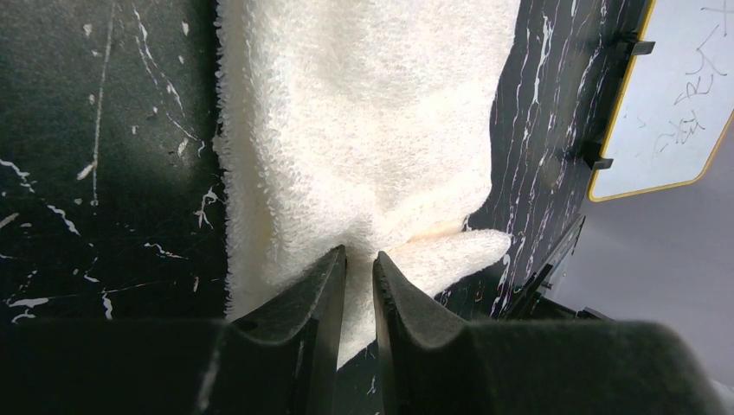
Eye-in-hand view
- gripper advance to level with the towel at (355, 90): 3.4 centimetres
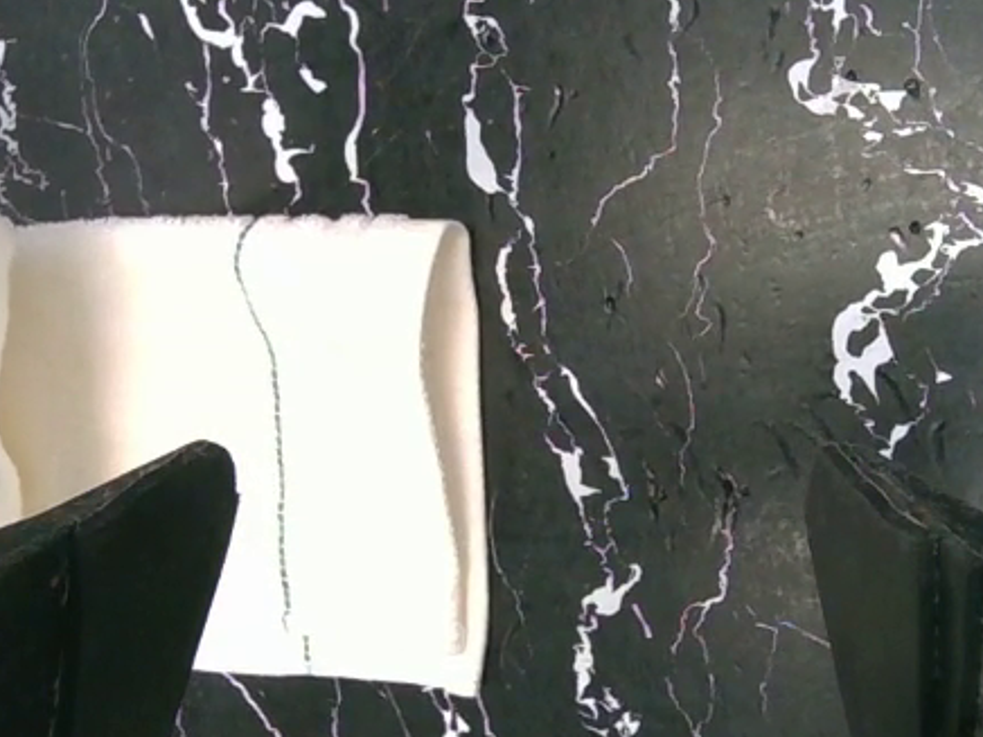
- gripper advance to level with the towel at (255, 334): 13.3 centimetres
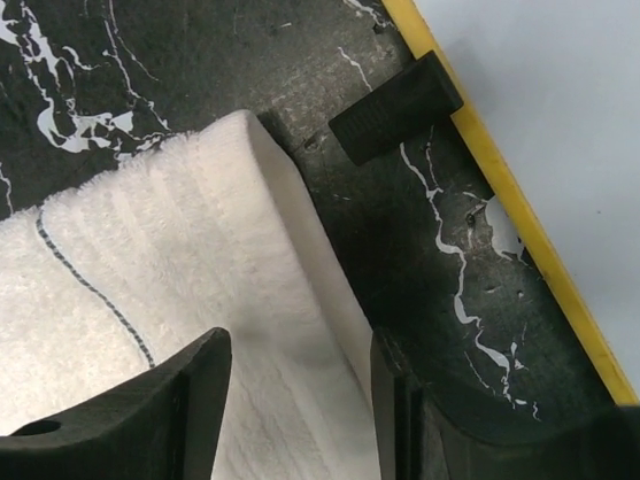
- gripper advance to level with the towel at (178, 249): 1.5 centimetres
